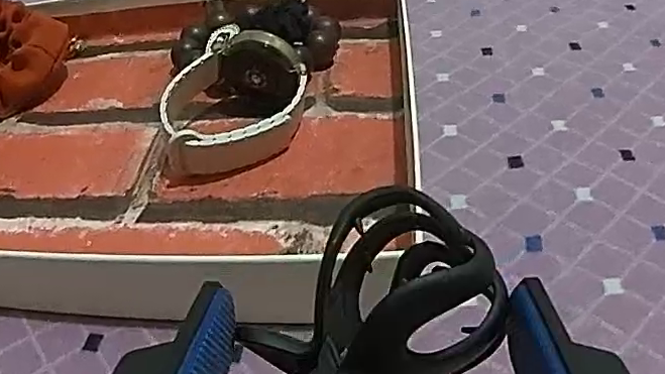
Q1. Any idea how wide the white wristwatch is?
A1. 66 mm

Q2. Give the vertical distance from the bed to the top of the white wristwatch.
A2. 38 mm

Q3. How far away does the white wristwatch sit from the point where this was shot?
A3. 298 mm

